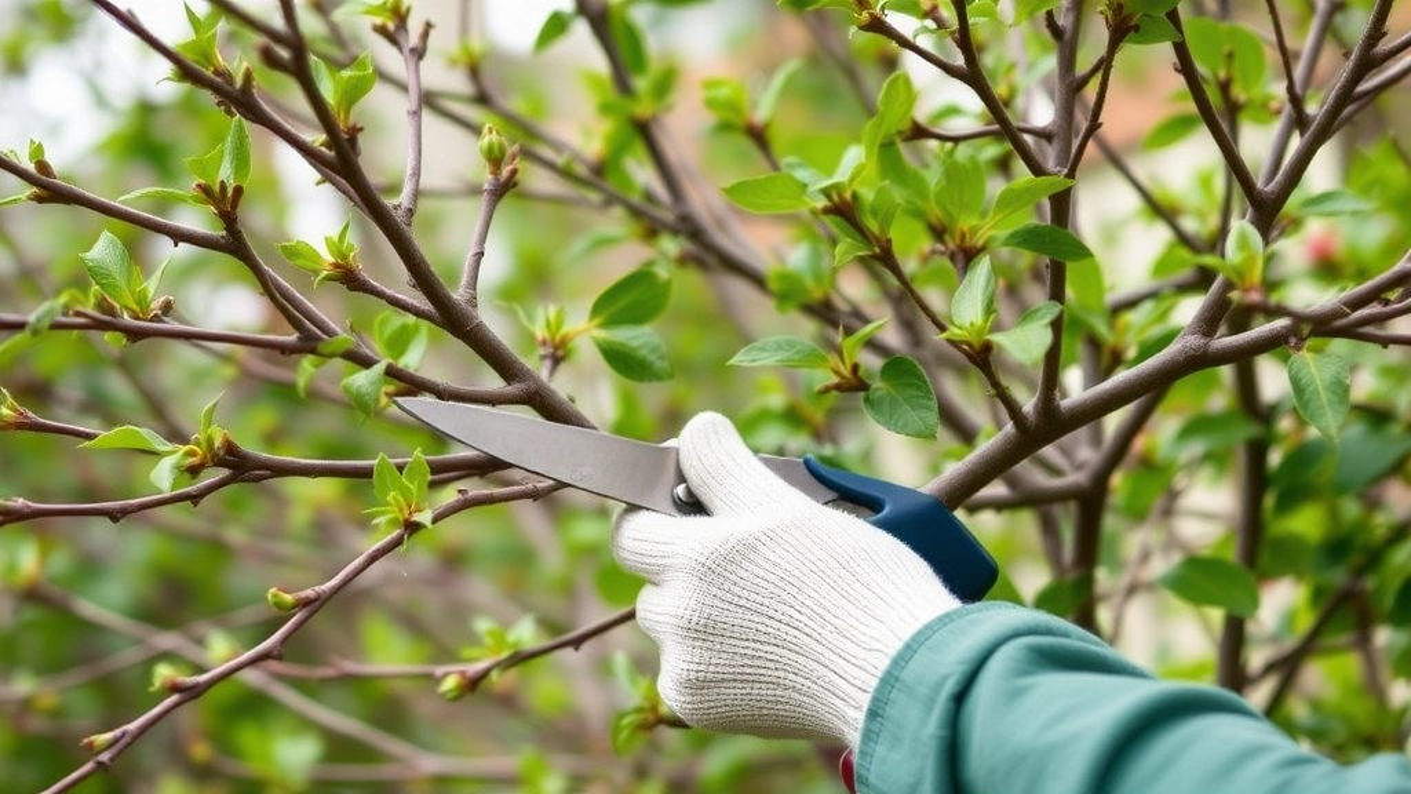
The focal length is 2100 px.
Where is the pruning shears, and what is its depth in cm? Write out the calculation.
Position in the image: (677, 499)
Edges: (397, 401), (998, 567)
Size in pixels = sqrt((998 - 397)^2 + (567 - 401)^2) = 624 px
Physical size: about 20.9 cm
Distance from the camera = focal length * physical size / size in pixels = 2100 * 20.9 / 624 = 70.3 cm
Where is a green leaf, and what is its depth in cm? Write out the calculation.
Position in the image: (1214, 583)
Edges: (1162, 574), (1257, 597)
Size in pixels = sqrt((1257 - 1162)^2 + (597 - 574)^2) = 98 px
Physical size: about 3.9 cm
Distance from the camera = focal length * physical size / size in pixels = 2100 * 3.9 / 98 = 83.6 cm
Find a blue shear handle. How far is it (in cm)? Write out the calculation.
Position in the image: (918, 528)
Edges: (806, 455), (994, 582)
Size in pixels = sqrt((994 - 806)^2 + (582 - 455)^2) = 227 px
Physical size: about 7.6 cm
Distance from the camera = focal length * physical size / size in pixels = 2100 * 7.6 / 227 = 70.3 cm
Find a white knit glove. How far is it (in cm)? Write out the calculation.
Position in the image: (770, 597)
Edges: (627, 512), (870, 689)
Size in pixels = sqrt((870 - 627)^2 + (689 - 512)^2) = 301 px
Physical size: about 10.1 cm
Distance from the camera = focal length * physical size / size in pixels = 2100 * 10.1 / 301 = 70.5 cm
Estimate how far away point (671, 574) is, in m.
0.708
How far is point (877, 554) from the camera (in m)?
0.685
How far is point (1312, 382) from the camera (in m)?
0.651
